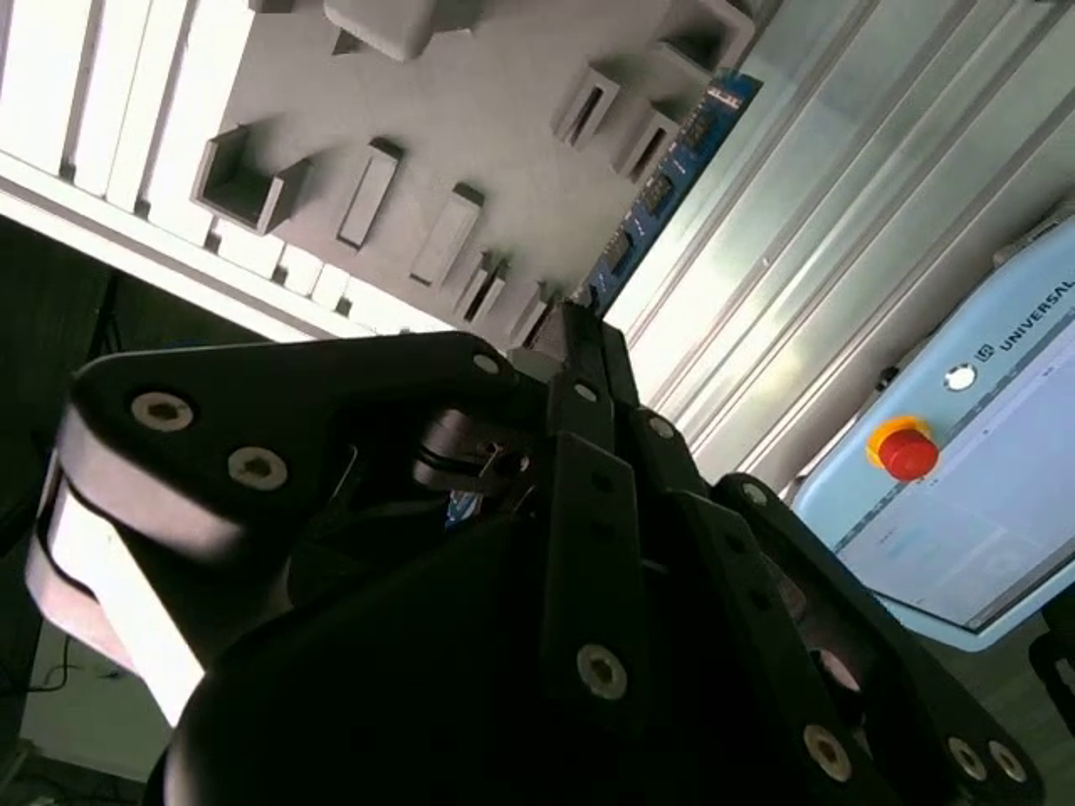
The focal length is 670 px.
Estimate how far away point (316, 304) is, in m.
0.395
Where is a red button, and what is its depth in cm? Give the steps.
Position in the image: (909, 454)
Endpoints: (888, 436), (926, 474)
Apparent size = √((926 - 888)² + (474 - 436)²) = 54 px
Real size ≈ 3.0 cm
Depth = focal length × real size / apparent size = 670 × 3.0 / 54 = 37.2 cm
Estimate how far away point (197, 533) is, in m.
0.068
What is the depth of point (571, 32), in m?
0.314
